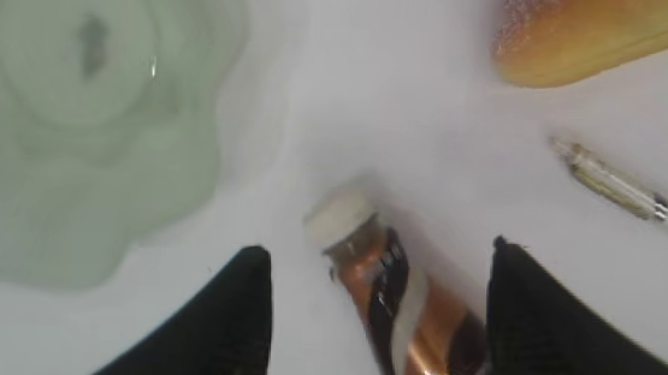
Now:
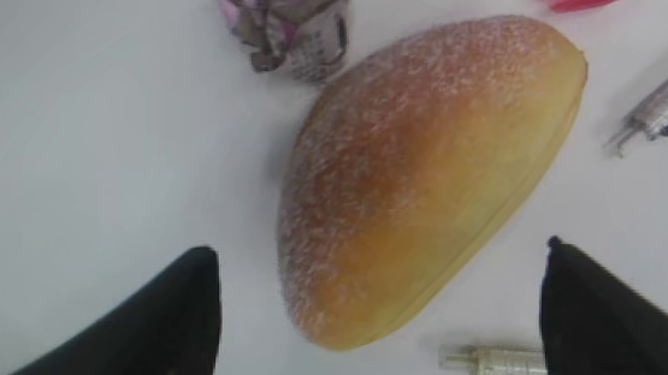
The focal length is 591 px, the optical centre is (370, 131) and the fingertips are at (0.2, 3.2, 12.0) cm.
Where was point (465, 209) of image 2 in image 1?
[661, 11]
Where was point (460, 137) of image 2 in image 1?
out of view
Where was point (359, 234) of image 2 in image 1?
out of view
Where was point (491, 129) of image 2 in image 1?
out of view
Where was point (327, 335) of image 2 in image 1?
[519, 56]
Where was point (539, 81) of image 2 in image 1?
out of view
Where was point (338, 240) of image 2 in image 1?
out of view
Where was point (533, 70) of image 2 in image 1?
out of view
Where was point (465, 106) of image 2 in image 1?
out of view
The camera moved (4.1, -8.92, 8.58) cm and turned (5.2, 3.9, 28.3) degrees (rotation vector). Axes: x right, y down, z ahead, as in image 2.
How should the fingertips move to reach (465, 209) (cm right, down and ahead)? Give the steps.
Same point in image 1: (661, 11)
Lens distortion: small
Without the rotation = (661, 11) rotated by (-5.2, -3.9, -28.3) degrees = (535, -41)
Disparity in y = -41 − 209 = -250 px
Pixels from centre = -41 − 131 = -172 px
Depth = (focal length × move down − pixels from centre × move ahead) ÷ disparity = (591 × (-8.92) − (-172) × 8.58) ÷ (-250) = (-5271.72 − (-1475.76)) ÷ (-250) = -3795.96 ÷ (-250) = 15.2 cm
Right of the camera = (x − centre x) × depth ÷ focal length = (465 − 370) × 15.2 ÷ 591 = 2.4 cm
Down from the camera = (y − centre y) × depth ÷ focal length = (209 − 131) × 15.2 ÷ 591 = 2.0 cm
From the fingertips = (right, down, depth) − fingertips = (2.4, 2.0, 15.2) − (0.2, 3.2, 12.0) = (2.2, -1.2, 3.2) cm
Is that point where the fingertips would close? no
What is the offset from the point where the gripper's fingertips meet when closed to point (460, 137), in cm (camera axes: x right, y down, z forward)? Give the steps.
Same point in image 1: out of view, so can't triangulate
Depth ≈ 14.9 cm
Right of the camera = (x − centre x) × depth ÷ focal length = (460 − 370) × 14.9 ÷ 591 = 2.3 cm
Down from the camera = (y − centre y) × depth ÷ focal length = (137 − 131) × 14.9 ÷ 591 = 0.2 cm
From the fingertips = (right, down, depth) − fingertips = (2.3, 0.2, 14.9) − (0.2, 3.2, 12.0) = (2.1, -3.0, 2.9) cm
Is that point where the fingertips would close? no
